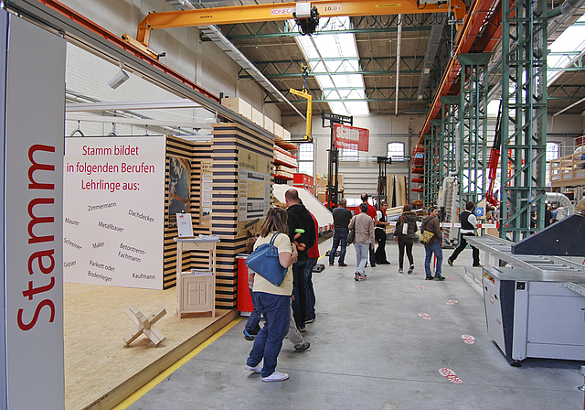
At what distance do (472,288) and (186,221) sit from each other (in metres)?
5.65

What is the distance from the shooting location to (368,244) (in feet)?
28.0

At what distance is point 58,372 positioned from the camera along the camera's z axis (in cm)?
228

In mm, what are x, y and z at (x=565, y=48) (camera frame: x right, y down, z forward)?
(10999, -6319, 16031)

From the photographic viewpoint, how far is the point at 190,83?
1287 centimetres

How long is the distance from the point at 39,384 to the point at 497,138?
11792 millimetres

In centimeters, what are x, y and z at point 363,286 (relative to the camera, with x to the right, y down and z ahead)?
(140, 161, 785)

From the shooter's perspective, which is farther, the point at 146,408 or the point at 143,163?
the point at 143,163

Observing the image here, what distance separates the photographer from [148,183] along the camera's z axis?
672 centimetres

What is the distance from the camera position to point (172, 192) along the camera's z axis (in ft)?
22.6

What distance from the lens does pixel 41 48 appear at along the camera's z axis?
2158 millimetres

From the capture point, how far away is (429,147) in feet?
76.5

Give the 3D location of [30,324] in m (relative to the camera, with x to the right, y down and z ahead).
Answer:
(-1.39, 0.63, 2.11)

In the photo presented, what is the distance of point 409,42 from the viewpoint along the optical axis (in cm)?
1753

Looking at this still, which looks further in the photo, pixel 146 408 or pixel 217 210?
pixel 217 210

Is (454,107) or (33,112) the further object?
(454,107)

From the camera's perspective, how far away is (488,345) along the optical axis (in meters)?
4.66

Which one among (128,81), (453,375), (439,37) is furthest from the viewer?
(439,37)

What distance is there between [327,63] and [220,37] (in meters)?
6.83

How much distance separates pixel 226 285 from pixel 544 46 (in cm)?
721

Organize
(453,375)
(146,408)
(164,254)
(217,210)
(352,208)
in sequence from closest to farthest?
(146,408)
(453,375)
(217,210)
(164,254)
(352,208)

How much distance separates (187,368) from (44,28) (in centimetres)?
308

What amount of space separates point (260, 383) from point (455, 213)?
37.5ft
